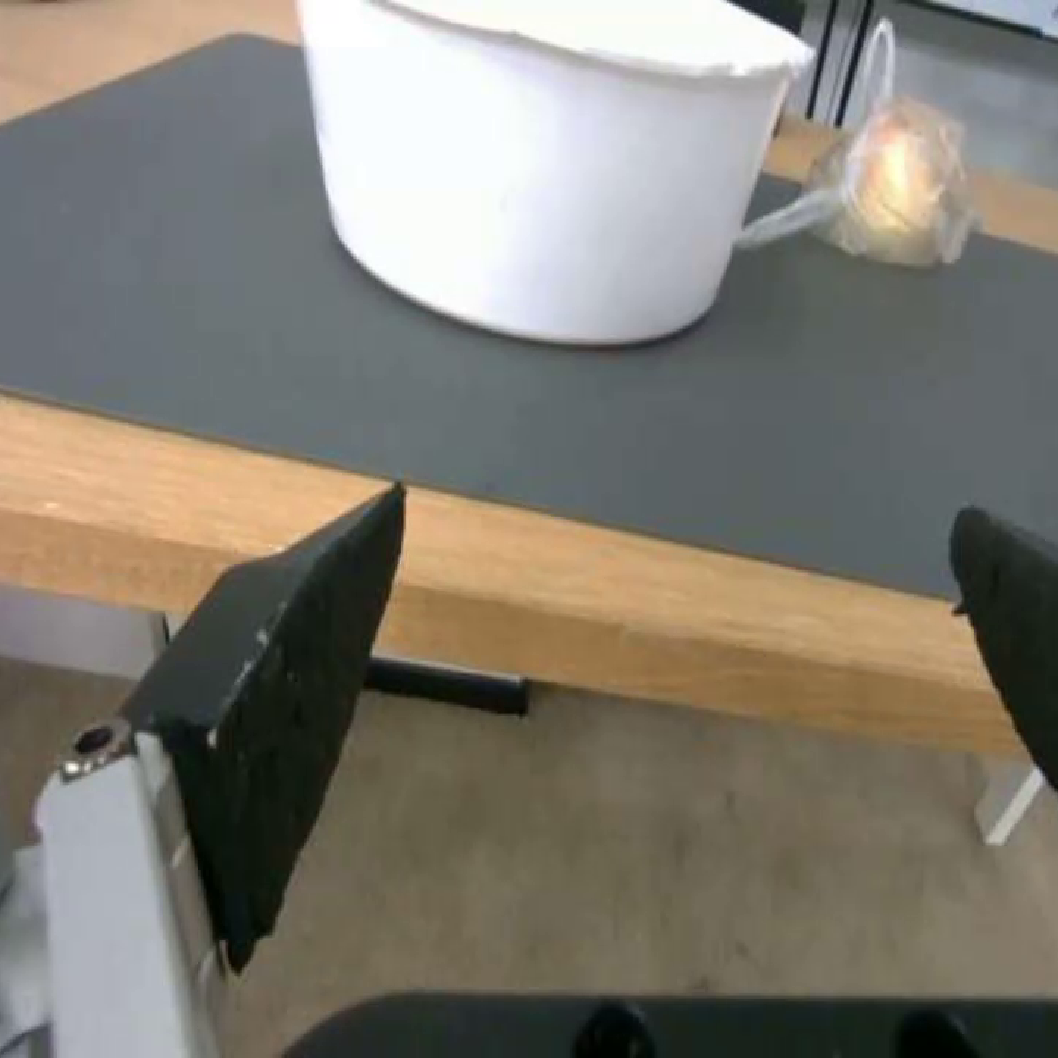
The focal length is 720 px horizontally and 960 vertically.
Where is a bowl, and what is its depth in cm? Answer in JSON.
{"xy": [541, 162], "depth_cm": 25.2}
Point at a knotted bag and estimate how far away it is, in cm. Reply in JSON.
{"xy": [900, 185], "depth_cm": 43.4}
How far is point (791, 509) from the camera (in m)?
0.26
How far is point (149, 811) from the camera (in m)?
0.07
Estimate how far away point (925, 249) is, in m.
0.45
